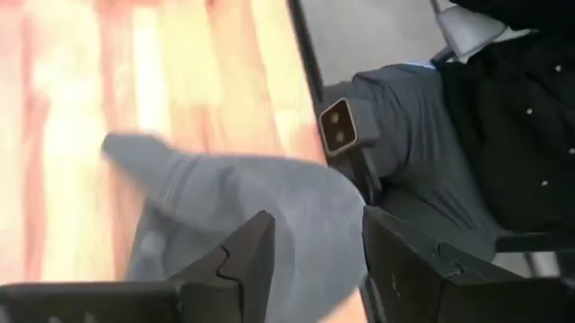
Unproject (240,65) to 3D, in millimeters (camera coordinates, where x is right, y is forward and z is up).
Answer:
(-48, 281, 95)

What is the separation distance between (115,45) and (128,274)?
0.604 ft

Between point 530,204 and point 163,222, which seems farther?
point 530,204

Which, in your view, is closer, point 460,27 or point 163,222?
point 163,222

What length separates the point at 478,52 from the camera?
22.35 inches

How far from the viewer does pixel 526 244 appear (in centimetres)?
56.4

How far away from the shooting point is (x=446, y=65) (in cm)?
61.7

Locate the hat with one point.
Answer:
[243,202]

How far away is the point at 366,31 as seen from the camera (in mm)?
1645

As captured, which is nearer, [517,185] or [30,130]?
[30,130]

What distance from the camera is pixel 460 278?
0.057 m

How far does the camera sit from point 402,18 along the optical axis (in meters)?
1.826

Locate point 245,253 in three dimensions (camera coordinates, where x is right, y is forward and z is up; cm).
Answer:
(-1.1, 7.0, -2.1)

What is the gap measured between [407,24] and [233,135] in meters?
1.960

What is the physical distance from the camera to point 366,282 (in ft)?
0.864

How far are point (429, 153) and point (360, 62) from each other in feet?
3.726

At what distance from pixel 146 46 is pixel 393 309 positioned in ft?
0.885

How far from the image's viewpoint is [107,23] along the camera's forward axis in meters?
0.243
